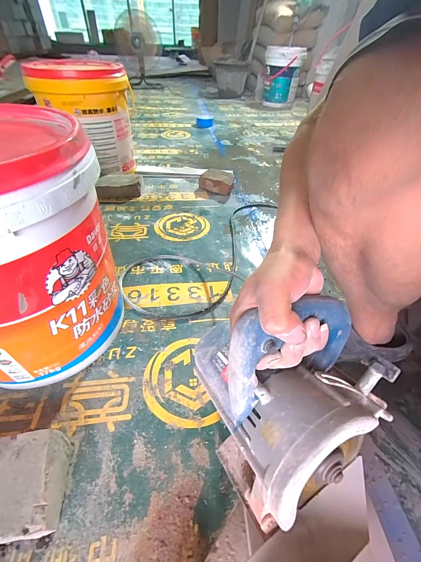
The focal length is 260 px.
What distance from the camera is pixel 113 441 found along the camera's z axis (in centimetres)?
37.5

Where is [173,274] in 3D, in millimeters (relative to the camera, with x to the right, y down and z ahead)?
(-91, -15, 634)

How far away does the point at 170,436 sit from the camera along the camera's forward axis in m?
0.382

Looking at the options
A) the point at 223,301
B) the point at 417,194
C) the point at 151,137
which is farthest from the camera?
the point at 151,137

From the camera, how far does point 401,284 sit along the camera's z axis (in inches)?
9.77

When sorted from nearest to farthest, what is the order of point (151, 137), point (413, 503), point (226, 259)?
point (413, 503) → point (226, 259) → point (151, 137)

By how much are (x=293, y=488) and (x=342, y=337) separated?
0.143 m

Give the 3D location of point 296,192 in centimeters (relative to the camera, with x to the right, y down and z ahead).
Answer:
(9.6, -9.8, 28.5)

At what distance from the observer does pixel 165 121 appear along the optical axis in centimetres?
167.9

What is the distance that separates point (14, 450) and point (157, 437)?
0.593 feet

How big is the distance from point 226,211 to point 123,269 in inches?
16.29

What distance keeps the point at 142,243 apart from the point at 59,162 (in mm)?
457

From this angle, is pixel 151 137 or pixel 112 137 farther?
pixel 151 137

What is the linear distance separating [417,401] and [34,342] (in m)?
0.611

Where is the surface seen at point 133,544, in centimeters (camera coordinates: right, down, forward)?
(-9.0, 31.0, 30.1)

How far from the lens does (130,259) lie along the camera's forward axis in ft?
2.198

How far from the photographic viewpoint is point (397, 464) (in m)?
0.366

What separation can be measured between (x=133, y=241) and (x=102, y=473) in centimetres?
54.4

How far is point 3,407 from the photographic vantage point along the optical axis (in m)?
0.403

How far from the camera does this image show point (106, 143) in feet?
2.946

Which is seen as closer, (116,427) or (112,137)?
(116,427)

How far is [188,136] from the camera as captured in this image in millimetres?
1468

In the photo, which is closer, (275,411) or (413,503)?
(275,411)
